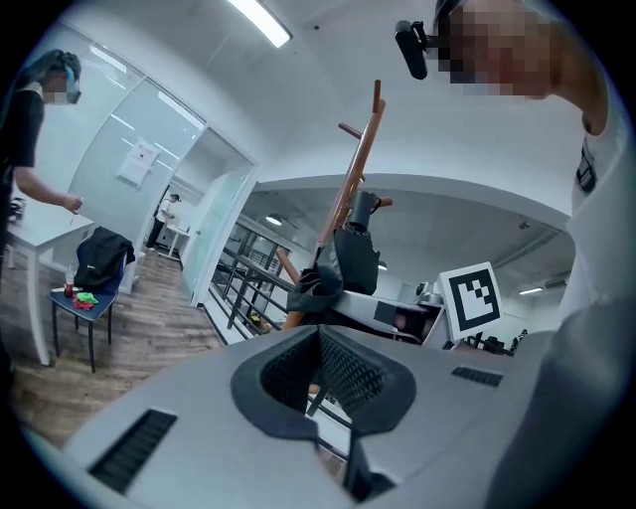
Operator: What's the distance from my viewpoint to the stand at pixel x=359, y=165? Say it as you would aloud.
Robot: Eleven inches
Operator: Is the umbrella at pixel x=355, y=259 farther from the camera than point x=182, y=243, or is it the other way around?
Robot: Point x=182, y=243
Operator: Find the difference in distance from the camera, point x=423, y=293 versus point x=285, y=357. Say it as you would aloud.
Robot: Three inches
Operator: does the camera sit more than 44 inches from point x=219, y=197
Write 1 for yes and 0 for no.
Robot: 1
Operator: Who's farther from the camera here, point x=402, y=128 or point x=413, y=315?
Robot: Point x=402, y=128
Operator: What's the distance between the umbrella at pixel x=355, y=259 and the stand at pixel x=359, y=165? Say it as you would aloud.
Robot: Nine inches
Operator: At what distance from the camera does point x=449, y=313 appear? Say it as you would aloud.
Robot: Four inches
